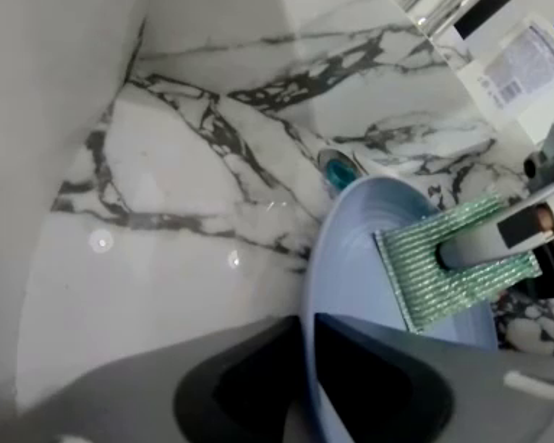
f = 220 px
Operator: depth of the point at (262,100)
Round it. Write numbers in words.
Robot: seventeen centimetres
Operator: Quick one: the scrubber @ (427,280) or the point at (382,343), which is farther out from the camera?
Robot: the scrubber @ (427,280)
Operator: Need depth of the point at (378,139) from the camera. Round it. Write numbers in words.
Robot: twenty-one centimetres
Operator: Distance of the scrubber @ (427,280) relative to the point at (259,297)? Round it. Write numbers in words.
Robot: thirteen centimetres
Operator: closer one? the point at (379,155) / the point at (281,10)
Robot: the point at (281,10)
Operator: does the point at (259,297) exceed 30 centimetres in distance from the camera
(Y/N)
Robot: N
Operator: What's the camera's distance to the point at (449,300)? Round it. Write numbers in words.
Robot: fourteen centimetres
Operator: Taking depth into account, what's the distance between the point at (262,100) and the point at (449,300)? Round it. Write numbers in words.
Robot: twenty-three centimetres
